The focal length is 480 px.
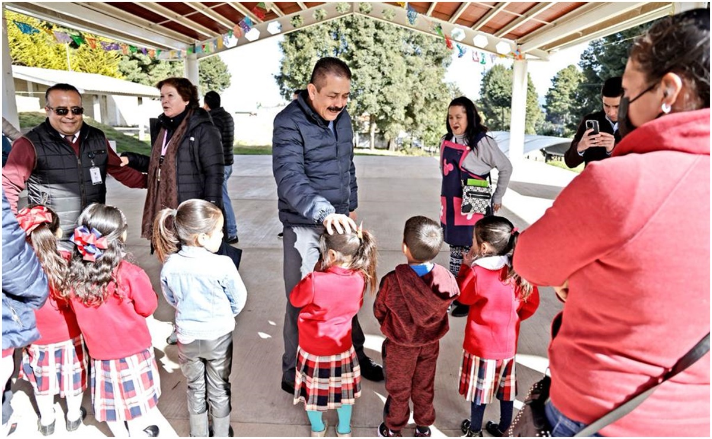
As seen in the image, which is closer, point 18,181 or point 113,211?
point 113,211

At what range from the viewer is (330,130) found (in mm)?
2406

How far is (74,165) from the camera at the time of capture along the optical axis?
2.72 m

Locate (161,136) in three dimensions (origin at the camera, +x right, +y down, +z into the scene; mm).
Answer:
(-1197, -513, 2926)

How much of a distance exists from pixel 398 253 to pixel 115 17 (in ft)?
18.0

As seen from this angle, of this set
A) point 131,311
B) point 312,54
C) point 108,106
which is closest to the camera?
point 131,311

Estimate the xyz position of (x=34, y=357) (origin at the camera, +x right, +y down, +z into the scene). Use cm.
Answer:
(-145, 62, 215)

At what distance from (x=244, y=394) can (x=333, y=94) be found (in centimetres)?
160

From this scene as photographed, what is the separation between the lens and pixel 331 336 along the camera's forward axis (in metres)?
2.06

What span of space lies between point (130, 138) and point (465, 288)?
74.5ft

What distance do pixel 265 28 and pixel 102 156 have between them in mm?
7576

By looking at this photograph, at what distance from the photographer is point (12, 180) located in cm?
255

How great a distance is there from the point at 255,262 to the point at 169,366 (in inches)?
78.8

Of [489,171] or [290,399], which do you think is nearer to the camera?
[290,399]

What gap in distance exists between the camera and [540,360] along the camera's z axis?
9.41 feet

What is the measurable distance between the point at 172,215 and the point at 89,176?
3.39 ft

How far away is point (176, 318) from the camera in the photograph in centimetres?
202

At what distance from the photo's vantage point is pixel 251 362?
2.82 meters

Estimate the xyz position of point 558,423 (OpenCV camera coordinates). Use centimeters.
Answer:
(47, 48, 111)

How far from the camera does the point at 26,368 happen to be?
86.4 inches

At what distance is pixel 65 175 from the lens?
2.69 metres

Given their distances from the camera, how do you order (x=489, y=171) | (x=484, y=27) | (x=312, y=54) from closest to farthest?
(x=489, y=171) → (x=484, y=27) → (x=312, y=54)
